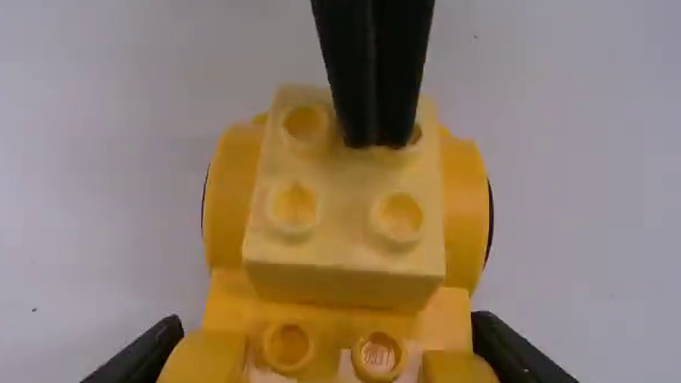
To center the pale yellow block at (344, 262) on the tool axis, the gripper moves 2 mm to the right and 32 mm up.
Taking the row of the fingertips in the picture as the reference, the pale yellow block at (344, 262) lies above it.
